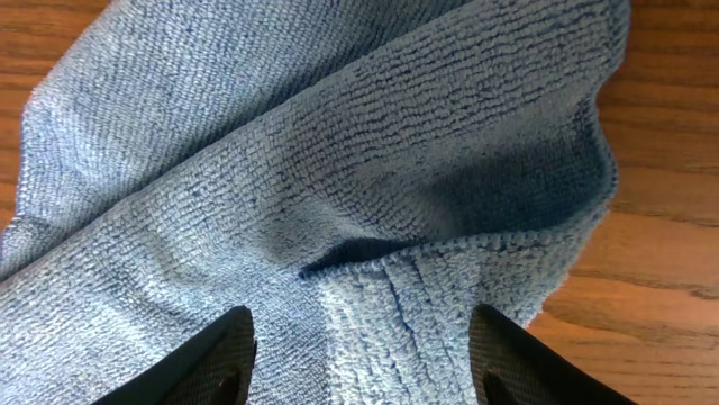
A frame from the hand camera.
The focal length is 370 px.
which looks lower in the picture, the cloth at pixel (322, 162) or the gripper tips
the gripper tips
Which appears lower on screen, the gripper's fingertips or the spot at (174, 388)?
the spot at (174, 388)
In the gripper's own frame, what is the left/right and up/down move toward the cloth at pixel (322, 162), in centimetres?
left 1.0 cm / up 3.6 cm
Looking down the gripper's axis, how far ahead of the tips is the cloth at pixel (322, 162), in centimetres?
3.3 cm
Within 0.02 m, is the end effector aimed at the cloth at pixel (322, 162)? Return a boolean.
false
